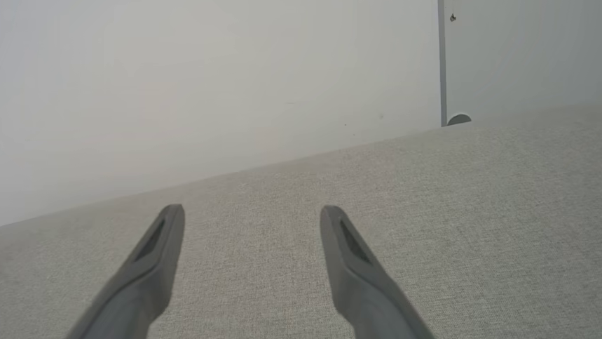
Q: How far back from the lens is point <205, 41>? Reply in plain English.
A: From where the picture was taken, point <205, 41> is about 0.546 meters away.
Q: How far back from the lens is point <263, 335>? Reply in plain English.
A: From where the picture was taken, point <263, 335> is about 0.237 meters away.
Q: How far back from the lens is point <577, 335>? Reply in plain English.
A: From where the picture was taken, point <577, 335> is about 0.210 meters away.
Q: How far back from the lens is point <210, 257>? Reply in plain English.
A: From where the picture was taken, point <210, 257> is about 0.309 meters away.
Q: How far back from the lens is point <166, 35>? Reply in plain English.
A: From where the picture was taken, point <166, 35> is about 0.534 meters away.
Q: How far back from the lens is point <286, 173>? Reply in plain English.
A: From where the picture was taken, point <286, 173> is about 0.421 meters away.
